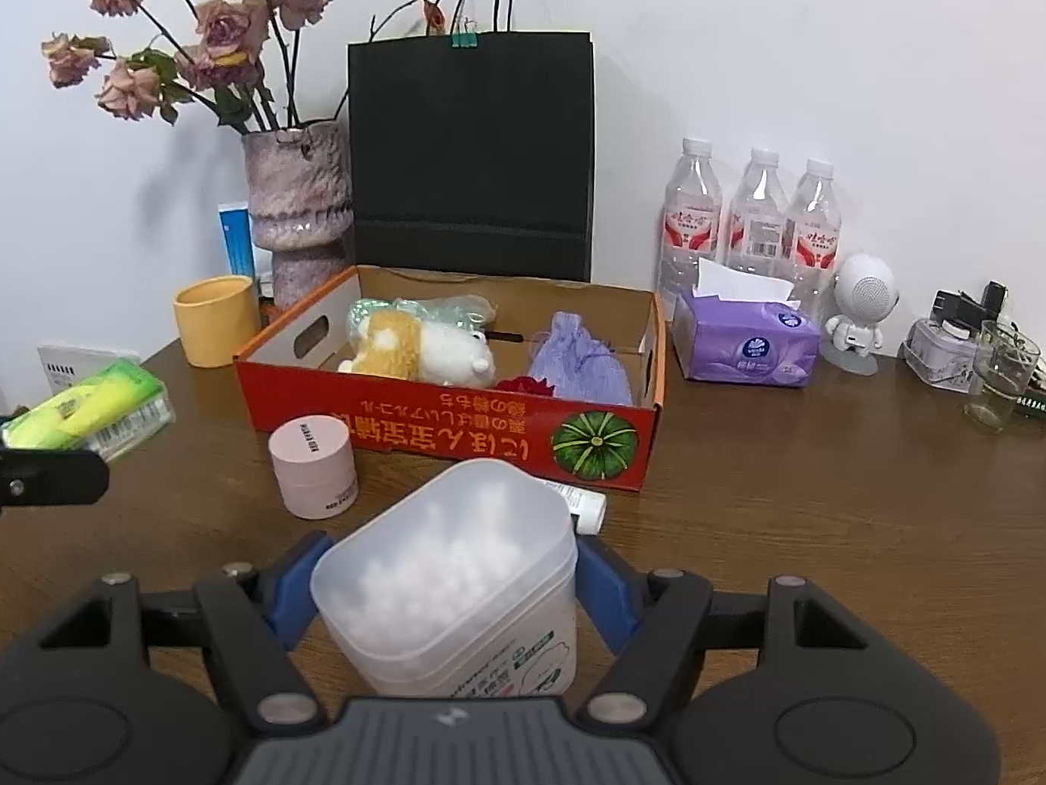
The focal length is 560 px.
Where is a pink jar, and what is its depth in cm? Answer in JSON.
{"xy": [313, 469], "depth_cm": 35.1}
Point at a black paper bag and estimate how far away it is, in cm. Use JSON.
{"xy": [473, 154], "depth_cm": 51.5}
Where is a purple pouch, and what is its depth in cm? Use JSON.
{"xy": [579, 362], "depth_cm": 50.3}
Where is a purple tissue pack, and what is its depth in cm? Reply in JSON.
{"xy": [744, 339], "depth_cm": 48.1}
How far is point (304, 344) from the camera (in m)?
0.528
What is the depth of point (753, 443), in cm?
42.8
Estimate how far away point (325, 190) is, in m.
0.607
